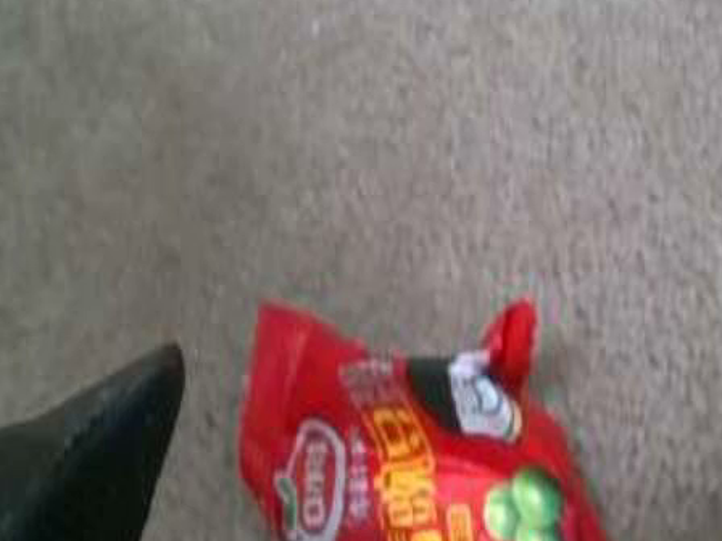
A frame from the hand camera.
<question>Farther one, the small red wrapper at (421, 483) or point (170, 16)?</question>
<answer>point (170, 16)</answer>
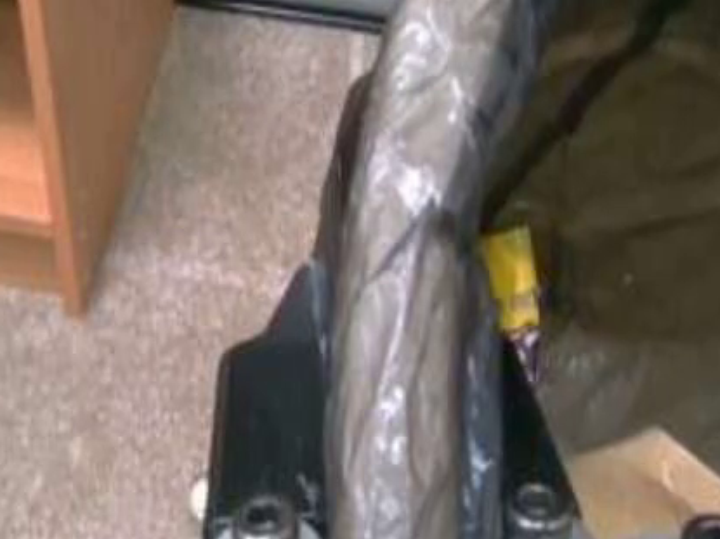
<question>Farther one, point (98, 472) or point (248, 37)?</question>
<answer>point (248, 37)</answer>
